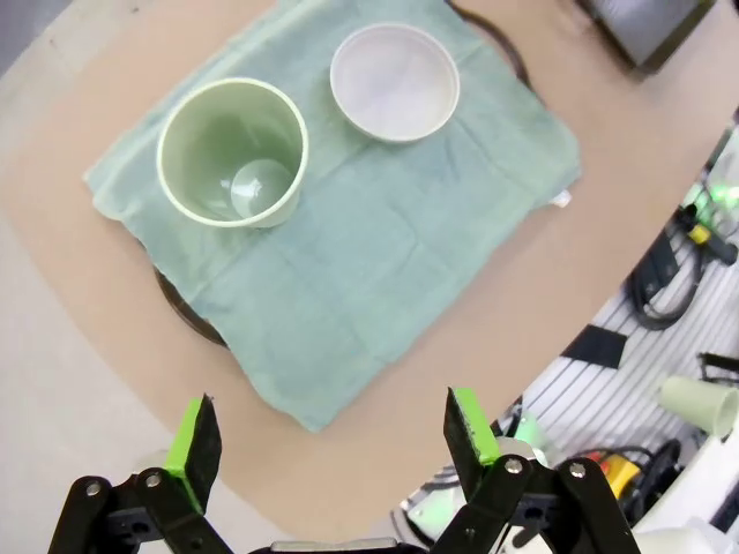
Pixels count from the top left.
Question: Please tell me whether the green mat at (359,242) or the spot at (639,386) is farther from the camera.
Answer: spot at (639,386)

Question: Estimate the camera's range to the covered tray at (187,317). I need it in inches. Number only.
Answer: 13.5

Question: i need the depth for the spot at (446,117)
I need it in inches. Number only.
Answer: 13.3

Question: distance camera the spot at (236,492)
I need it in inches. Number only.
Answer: 15.8

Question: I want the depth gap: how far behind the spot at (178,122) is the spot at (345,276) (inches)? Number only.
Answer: 6.6

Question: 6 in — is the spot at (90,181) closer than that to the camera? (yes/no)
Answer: no

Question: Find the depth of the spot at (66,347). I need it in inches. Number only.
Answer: 14.3

